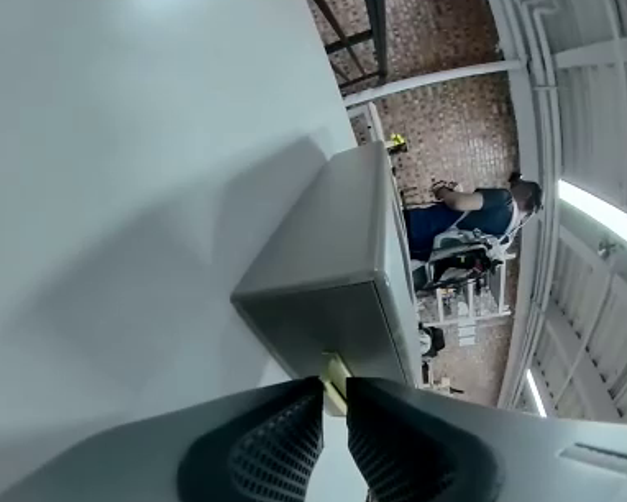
- Checking: how far is the point at (235, 274) from my camera right now in m? Format: JSON
- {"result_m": 0.09}
- distance from camera to the point at (407, 114) in m? Format: JSON
- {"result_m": 2.03}
- ok so the point at (530, 82) and the point at (222, 163), which one is further away from the camera in this shot
Format: JSON
- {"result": "point at (530, 82)"}
- Between the point at (486, 391) and the point at (219, 232), which is further from where the shot was taken? Format: JSON
- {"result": "point at (486, 391)"}
- How far is the point at (530, 227) from where the picture was taken in m? Format: JSON
- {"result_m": 2.08}
- From the point at (530, 82), how far is the point at (530, 227) in m? Format: JSON
- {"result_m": 1.46}
- Give an estimate of the distance between the point at (235, 274) and the point at (407, 114). Report lengths in m. Format: JSON
- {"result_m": 2.48}
- What is the direct line distance between the point at (486, 391) and the point at (222, 163) in m? Format: JSON
- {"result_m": 5.25}
